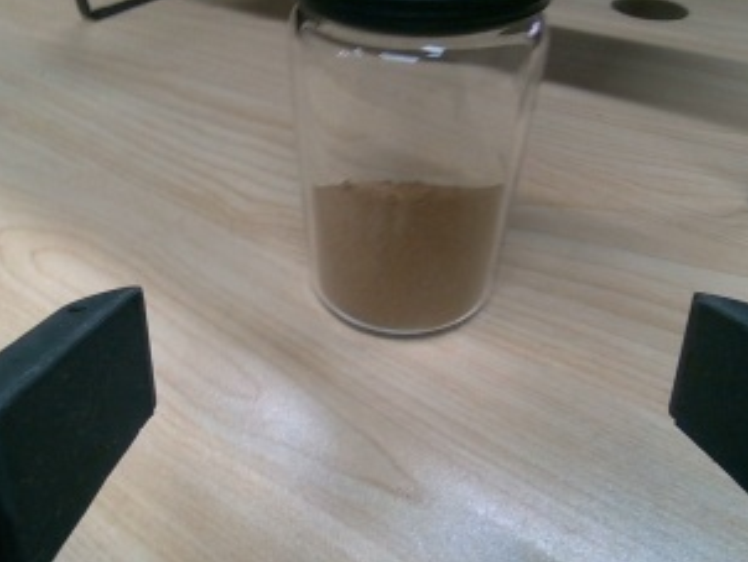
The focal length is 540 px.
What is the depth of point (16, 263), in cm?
15.1
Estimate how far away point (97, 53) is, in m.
0.258
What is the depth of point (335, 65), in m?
0.089
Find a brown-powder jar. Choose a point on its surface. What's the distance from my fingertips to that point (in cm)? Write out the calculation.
Where the fingertips would meet: at (403, 308), depth: about 11.2 cm
Brown-powder jar: at (412, 181), depth: about 10.0 cm
Forward = object depth - fingertip depth = 10.0 - 11.2 = -1.2 cm
Right of the fingertips: about 0.1 cm
Down from the fingertips: about -2.4 cm
Total distance = sqrt(forward^2 + right^2 + down^2) = sqrt((-1.2)^2 + 0.1^2 + (-2.4)^2) = 2.7 cm
